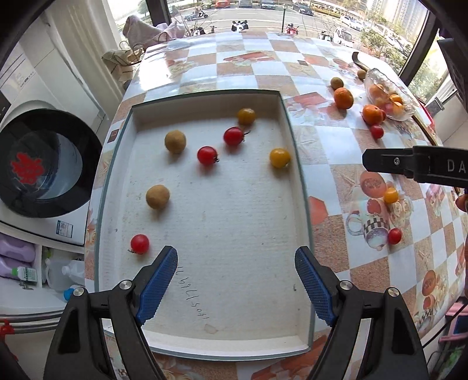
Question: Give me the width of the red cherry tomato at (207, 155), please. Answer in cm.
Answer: About 2.1 cm.

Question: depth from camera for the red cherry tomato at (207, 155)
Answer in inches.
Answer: About 7.2 in.

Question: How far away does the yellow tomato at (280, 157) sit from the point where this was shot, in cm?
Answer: About 18.4 cm.

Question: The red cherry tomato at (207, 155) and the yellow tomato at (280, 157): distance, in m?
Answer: About 0.077 m.

